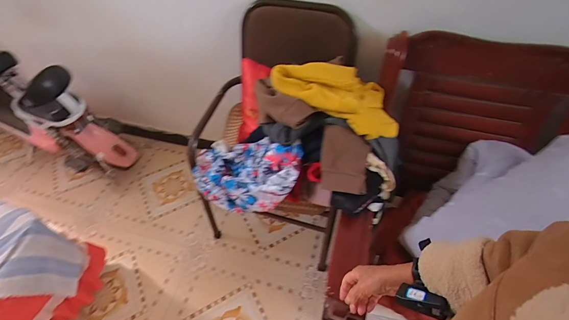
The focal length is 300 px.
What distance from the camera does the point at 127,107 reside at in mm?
1916

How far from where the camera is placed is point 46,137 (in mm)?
1480

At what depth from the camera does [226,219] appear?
144.3 centimetres

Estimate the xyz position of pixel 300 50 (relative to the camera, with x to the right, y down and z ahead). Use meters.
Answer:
(0.058, -0.409, 1.129)

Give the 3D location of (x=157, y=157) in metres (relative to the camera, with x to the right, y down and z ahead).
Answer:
(-0.718, -0.013, 1.698)

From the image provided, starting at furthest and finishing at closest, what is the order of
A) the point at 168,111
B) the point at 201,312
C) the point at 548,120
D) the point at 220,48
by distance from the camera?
the point at 168,111 → the point at 220,48 → the point at 201,312 → the point at 548,120

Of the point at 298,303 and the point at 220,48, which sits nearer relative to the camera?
the point at 298,303

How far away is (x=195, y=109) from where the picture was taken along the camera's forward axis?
183.7cm

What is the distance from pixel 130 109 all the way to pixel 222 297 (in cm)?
134.1

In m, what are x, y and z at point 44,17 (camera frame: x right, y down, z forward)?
(-1.169, -0.694, 1.465)

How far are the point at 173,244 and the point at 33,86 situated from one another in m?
0.825

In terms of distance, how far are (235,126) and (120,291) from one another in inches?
33.14

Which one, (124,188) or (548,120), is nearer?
(548,120)

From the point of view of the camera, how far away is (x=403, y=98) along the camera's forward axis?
110.6 centimetres

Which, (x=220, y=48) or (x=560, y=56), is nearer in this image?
(x=560, y=56)

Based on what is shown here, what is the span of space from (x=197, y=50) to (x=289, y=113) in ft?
2.754

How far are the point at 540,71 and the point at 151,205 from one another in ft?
5.425

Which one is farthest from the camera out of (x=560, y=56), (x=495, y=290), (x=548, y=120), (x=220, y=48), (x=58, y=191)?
(x=58, y=191)

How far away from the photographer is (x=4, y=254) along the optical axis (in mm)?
891

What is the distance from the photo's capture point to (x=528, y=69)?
91.6cm

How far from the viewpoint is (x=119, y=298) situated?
1242mm

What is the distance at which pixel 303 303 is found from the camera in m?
1.225

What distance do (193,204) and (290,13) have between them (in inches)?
40.25
